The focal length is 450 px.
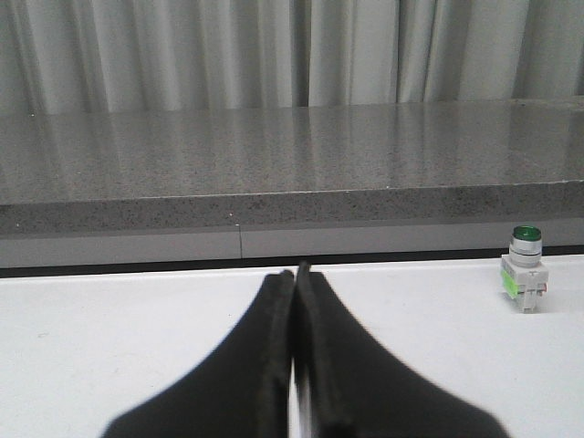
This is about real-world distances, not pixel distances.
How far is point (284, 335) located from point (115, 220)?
48.2 centimetres

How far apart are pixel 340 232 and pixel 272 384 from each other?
475 millimetres

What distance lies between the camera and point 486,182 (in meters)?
0.514

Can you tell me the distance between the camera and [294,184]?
538mm

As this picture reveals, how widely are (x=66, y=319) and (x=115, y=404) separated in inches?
5.92

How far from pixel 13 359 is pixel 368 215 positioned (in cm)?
38.2

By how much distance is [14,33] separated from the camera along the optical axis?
1063 mm

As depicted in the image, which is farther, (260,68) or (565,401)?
(260,68)

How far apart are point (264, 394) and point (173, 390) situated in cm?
1.4

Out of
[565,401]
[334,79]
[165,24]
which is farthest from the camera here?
[334,79]

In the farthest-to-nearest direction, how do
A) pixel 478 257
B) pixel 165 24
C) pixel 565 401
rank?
1. pixel 165 24
2. pixel 478 257
3. pixel 565 401

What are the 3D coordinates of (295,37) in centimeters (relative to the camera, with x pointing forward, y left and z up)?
(102.7, -0.5, 36.8)

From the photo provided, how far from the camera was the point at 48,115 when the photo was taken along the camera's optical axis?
110.0 centimetres

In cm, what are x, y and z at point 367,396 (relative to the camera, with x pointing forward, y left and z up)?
(6.4, -1.1, -2.8)

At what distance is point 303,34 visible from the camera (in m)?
1.036

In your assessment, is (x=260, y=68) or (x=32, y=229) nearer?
(x=32, y=229)

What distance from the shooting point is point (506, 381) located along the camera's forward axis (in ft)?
1.172

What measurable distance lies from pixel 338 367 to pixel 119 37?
112.9cm

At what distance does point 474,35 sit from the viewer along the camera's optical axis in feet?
3.506

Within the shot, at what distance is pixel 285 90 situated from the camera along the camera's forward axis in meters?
1.065

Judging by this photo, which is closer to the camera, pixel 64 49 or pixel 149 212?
pixel 149 212

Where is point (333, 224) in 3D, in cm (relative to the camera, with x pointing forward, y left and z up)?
(53.2, -4.9, -3.1)

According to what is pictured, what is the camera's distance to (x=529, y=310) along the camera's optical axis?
44.0cm
